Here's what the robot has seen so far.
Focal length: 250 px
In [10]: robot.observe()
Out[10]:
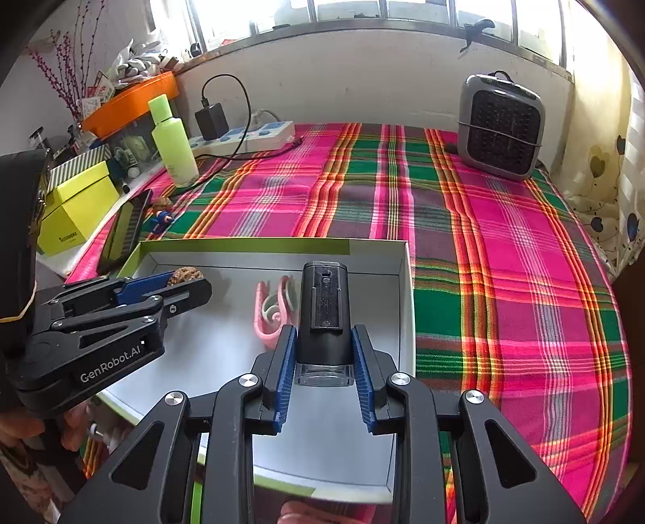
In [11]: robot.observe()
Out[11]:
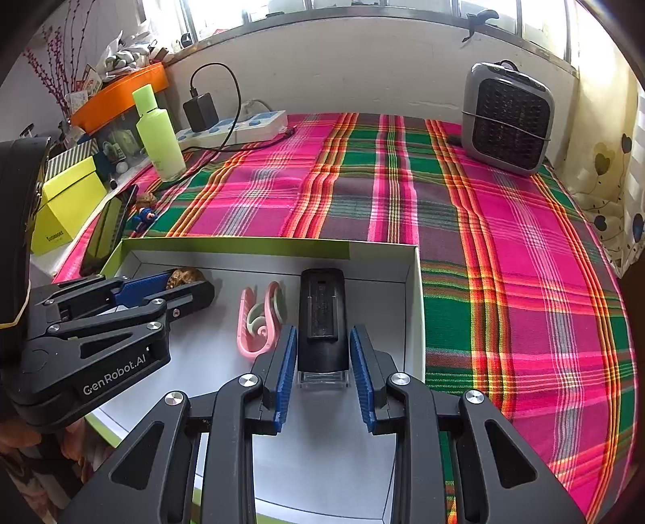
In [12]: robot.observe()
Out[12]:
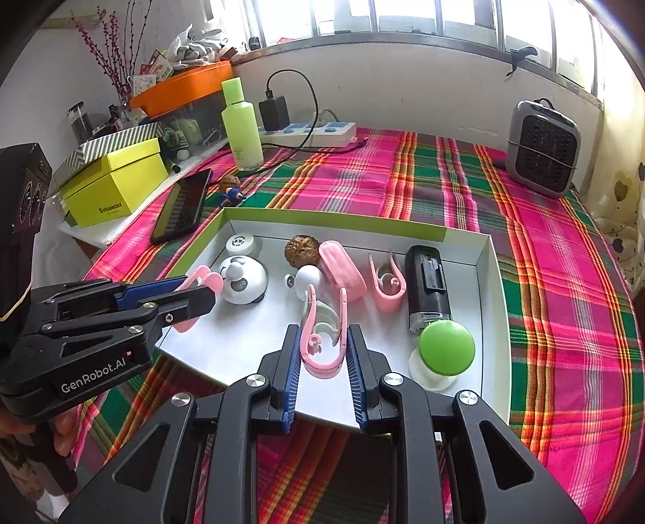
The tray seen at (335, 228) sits 8.0 inches from the camera.
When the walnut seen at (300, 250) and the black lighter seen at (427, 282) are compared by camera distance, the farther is the walnut.
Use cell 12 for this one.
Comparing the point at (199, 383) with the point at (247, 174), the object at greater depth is the point at (247, 174).
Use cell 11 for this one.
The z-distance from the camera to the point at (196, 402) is 2.7 inches.
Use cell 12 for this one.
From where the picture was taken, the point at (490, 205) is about 9.3 inches away.
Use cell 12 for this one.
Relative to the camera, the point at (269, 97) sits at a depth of 15.2 inches.
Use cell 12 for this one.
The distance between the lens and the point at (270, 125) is 16.3 inches.
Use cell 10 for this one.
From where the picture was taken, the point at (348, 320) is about 4.5 inches away.
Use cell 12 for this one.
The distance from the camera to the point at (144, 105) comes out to 15.3 inches.
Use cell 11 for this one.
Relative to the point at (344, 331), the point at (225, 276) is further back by 2.1 inches.
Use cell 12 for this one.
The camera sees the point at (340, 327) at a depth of 4.6 inches.
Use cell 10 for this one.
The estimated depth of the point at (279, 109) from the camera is 18.7 inches.
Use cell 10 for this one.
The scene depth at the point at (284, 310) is 5.9 inches.
